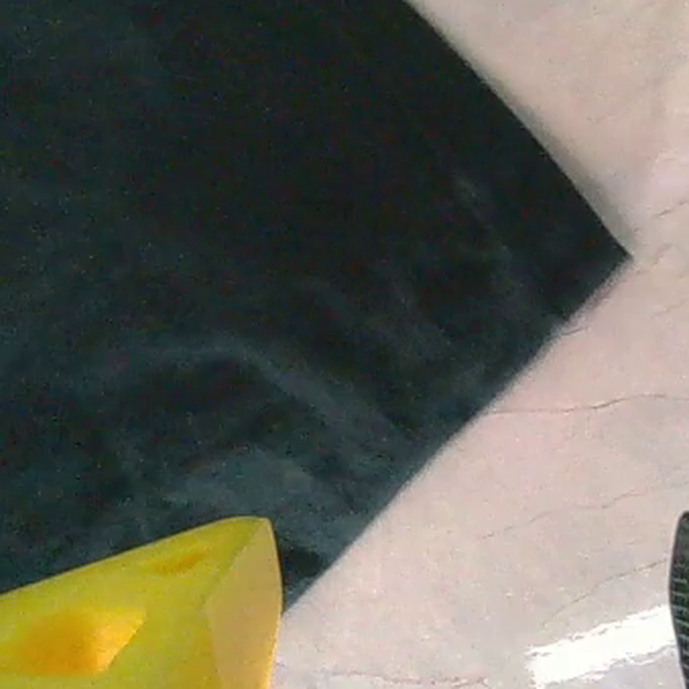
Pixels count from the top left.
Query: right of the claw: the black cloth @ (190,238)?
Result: No
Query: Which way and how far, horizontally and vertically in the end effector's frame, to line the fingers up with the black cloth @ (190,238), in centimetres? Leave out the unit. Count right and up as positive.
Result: [-8.1, -2.5]
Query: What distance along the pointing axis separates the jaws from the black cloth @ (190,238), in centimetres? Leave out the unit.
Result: 14.2
